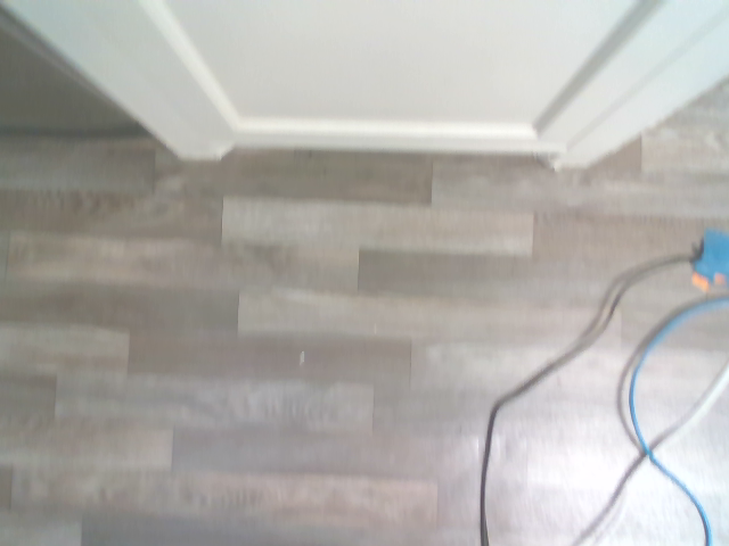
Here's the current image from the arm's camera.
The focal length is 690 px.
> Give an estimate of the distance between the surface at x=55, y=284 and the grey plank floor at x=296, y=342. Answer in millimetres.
Approx. 345 millimetres
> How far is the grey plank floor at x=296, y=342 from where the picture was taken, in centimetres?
Approx. 96.6 centimetres
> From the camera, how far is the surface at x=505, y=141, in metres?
Approx. 0.842 metres
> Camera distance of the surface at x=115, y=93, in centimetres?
Approx. 70.4 centimetres
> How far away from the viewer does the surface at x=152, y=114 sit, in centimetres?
Approx. 77.5 centimetres
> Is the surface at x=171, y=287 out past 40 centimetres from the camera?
Yes
